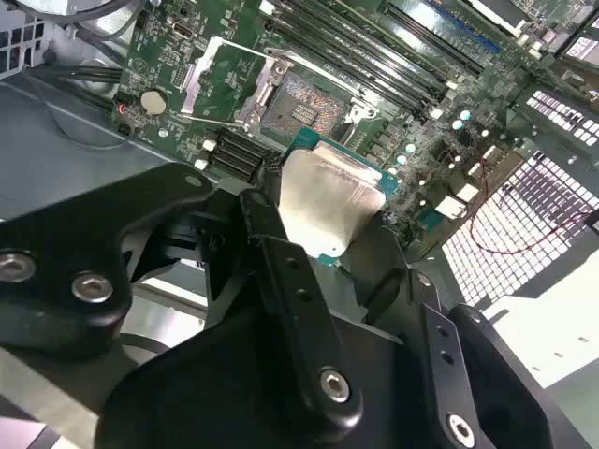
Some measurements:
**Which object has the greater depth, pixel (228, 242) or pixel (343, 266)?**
pixel (343, 266)

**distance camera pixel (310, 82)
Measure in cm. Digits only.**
29.0

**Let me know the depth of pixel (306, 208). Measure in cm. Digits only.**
14.5

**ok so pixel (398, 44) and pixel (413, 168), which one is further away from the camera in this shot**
pixel (413, 168)

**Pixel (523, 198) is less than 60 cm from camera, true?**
yes

